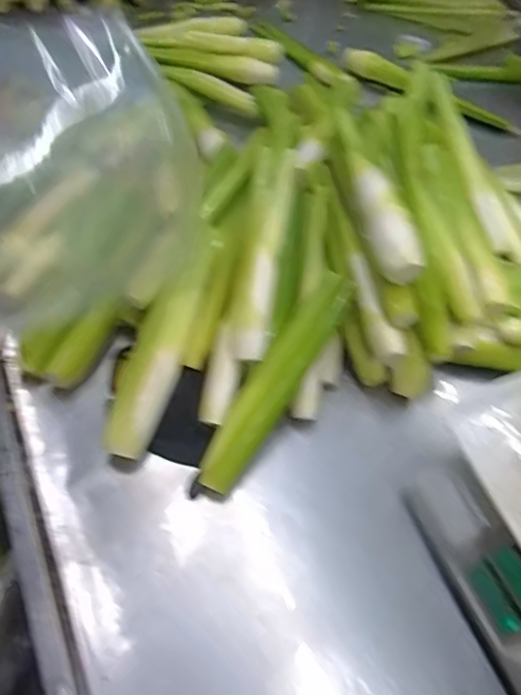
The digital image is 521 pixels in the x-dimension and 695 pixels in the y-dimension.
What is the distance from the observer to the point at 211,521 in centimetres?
54.0

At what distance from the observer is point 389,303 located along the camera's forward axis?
0.544m

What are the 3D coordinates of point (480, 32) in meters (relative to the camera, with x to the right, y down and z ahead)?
(0.408, -0.583, 1.007)

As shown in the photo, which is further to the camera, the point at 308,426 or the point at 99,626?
the point at 308,426

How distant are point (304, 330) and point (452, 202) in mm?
262

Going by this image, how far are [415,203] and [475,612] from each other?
0.394 m

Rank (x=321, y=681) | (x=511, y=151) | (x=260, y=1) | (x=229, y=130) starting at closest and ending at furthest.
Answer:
(x=321, y=681) < (x=229, y=130) < (x=511, y=151) < (x=260, y=1)

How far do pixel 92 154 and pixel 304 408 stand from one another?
1.660 ft

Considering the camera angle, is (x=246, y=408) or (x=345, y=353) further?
(x=345, y=353)

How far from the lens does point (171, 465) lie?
56.2 cm

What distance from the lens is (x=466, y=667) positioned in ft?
1.610

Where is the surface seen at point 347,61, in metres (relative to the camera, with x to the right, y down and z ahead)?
(0.152, -0.497, 0.946)

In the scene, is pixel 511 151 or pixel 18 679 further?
pixel 511 151

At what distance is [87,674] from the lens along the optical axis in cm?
45.7

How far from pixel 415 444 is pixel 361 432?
5.8cm

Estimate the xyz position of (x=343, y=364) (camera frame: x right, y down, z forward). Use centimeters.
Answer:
(9.3, 1.9, 61.0)

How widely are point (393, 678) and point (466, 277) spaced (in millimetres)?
387

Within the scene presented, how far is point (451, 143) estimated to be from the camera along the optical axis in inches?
28.04

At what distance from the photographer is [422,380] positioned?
1.976 feet

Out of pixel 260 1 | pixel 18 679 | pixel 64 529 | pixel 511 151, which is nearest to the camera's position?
pixel 64 529

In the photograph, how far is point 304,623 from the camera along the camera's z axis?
0.492m

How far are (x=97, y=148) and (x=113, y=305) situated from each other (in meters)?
0.326

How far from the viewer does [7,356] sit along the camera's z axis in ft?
1.984
